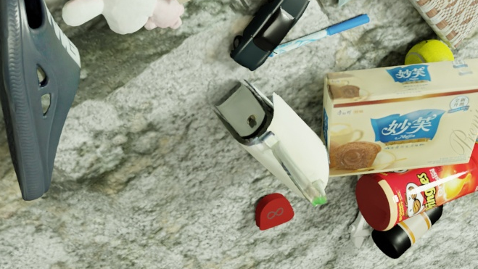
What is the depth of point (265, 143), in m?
0.766
